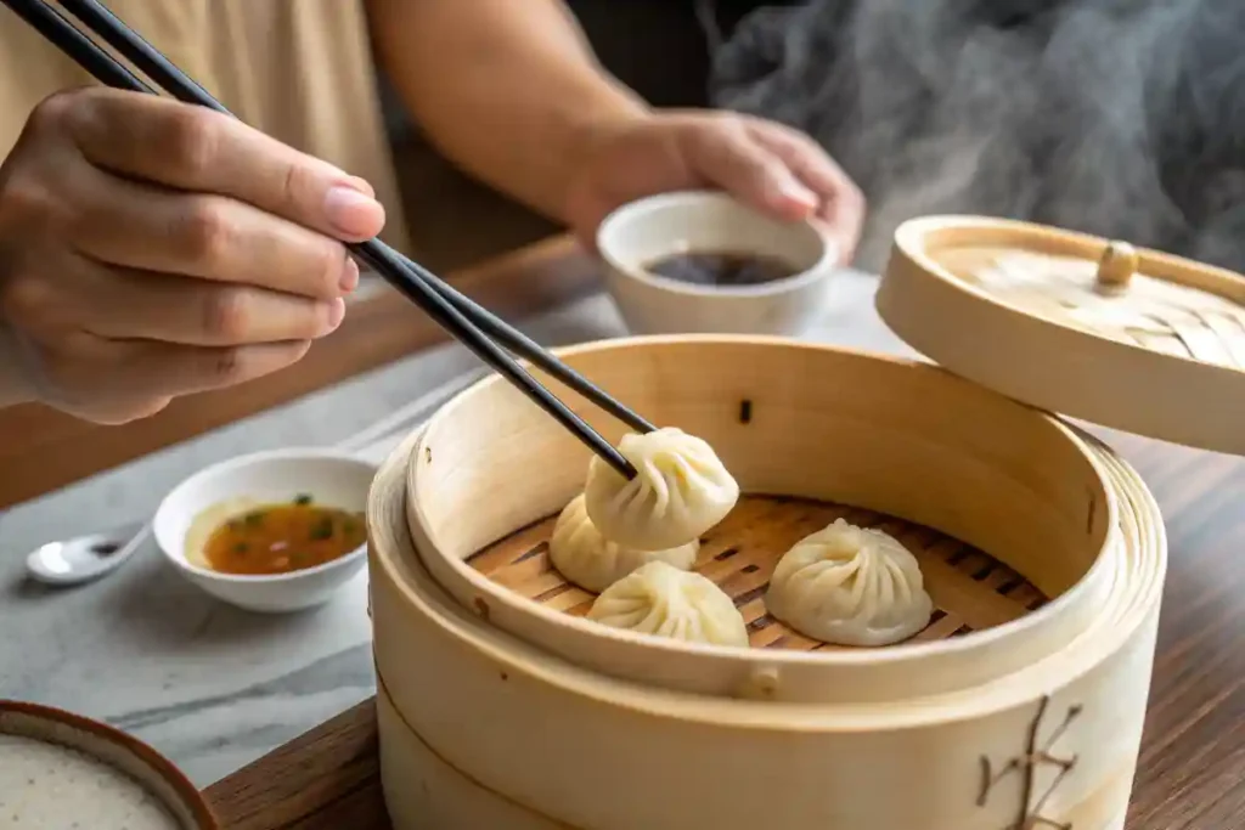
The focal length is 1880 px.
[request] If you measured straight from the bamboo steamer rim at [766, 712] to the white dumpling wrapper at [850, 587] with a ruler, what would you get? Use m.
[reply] 0.107 m
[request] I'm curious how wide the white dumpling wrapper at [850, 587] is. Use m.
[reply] 0.049 m
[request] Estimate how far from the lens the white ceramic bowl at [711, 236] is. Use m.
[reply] 0.813 m
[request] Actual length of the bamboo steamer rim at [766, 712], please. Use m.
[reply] 0.190 m
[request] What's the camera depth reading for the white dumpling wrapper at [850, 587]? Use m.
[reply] 0.554 m
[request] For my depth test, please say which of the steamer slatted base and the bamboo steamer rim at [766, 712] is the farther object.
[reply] the steamer slatted base
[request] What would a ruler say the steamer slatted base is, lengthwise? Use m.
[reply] 0.184 m
